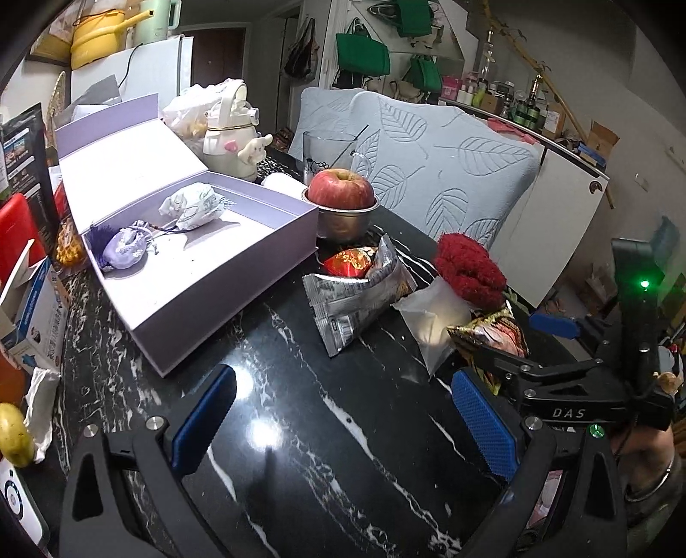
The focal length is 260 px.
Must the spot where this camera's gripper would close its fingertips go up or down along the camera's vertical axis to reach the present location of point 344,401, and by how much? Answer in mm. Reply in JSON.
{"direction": "down", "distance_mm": 47}

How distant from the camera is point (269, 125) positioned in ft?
8.919

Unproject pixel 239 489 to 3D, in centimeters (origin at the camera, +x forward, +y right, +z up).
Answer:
(12.3, -6.5, -12.6)

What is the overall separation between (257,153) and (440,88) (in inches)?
96.02

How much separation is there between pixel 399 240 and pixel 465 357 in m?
0.201

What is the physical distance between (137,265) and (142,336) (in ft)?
0.544

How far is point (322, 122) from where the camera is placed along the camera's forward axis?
32.07 inches

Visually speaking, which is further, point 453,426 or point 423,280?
point 423,280

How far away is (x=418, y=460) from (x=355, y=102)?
65.5 cm

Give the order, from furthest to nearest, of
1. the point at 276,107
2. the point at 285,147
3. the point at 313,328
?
the point at 276,107 → the point at 285,147 → the point at 313,328

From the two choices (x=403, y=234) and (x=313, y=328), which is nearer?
(x=313, y=328)

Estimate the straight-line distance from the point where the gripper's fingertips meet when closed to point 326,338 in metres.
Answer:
0.079

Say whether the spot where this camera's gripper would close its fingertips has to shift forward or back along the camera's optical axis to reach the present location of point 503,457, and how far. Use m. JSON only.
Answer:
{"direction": "back", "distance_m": 0.071}

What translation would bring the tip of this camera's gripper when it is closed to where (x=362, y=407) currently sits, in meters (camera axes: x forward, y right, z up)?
(0.049, 0.015, -0.051)

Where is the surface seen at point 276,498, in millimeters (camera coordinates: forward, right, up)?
(123, -41, -130)

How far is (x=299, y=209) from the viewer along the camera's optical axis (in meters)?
0.290

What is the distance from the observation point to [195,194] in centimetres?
27.8

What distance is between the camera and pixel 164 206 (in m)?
0.290

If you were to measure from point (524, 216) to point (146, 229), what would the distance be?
163.2 centimetres

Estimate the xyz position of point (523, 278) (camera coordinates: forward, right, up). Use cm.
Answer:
(134.9, 112.3, 7.2)

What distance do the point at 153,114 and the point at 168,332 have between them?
470 mm

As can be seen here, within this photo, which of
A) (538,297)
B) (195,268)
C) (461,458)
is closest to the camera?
(461,458)

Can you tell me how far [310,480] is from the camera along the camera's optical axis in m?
0.136

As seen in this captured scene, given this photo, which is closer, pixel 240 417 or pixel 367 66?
pixel 240 417

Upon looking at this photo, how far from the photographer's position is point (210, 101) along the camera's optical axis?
36.7 centimetres

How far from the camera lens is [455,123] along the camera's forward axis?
1.417ft

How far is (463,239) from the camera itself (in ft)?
0.792
